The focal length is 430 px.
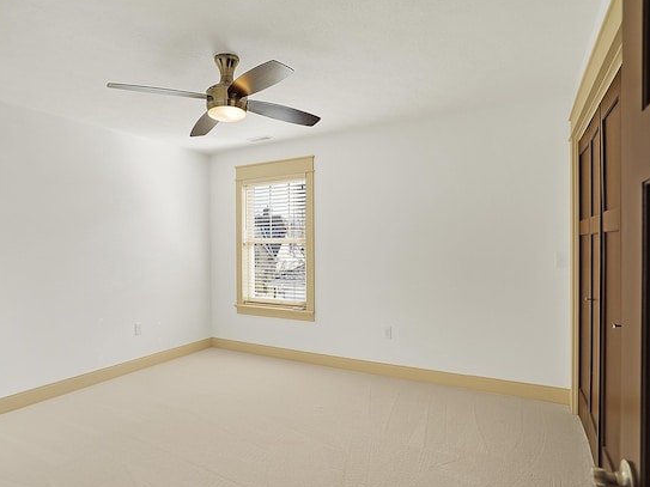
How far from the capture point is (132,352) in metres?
4.49

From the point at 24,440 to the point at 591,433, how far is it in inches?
149

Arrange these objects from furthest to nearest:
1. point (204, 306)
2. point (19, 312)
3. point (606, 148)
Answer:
point (204, 306), point (19, 312), point (606, 148)

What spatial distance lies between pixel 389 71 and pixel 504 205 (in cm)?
169

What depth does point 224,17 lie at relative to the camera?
2.23 meters

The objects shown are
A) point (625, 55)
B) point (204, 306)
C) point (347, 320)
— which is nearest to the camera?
point (625, 55)

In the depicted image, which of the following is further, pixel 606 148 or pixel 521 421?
pixel 521 421

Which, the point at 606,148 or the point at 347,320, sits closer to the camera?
the point at 606,148

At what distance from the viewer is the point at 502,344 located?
391 cm

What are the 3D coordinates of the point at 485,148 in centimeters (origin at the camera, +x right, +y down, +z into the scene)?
(145, -86, 396)

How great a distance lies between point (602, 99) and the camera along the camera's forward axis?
2364mm

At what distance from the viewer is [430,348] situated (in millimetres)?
4194

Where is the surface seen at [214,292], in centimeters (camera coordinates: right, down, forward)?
(-147, 65, 557)

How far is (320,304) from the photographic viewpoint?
479 centimetres

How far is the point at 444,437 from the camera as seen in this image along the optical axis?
300 cm

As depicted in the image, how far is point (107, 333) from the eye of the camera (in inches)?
166

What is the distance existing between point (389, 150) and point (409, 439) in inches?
107

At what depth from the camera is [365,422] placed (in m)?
3.22

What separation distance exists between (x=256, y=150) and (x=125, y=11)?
3049 mm

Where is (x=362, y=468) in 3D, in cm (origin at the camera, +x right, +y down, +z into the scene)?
(22, 135, 256)

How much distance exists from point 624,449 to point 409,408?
9.21 feet

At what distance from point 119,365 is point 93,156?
2.15 metres

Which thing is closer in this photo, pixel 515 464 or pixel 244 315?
pixel 515 464
